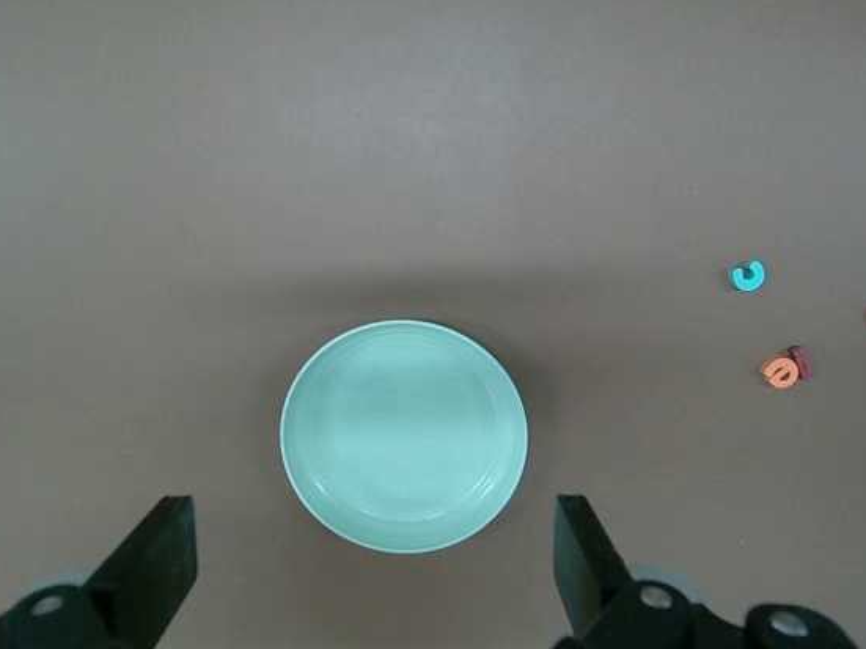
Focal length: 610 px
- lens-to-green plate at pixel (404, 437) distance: 50.7 centimetres
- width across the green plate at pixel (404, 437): 19.7 centimetres
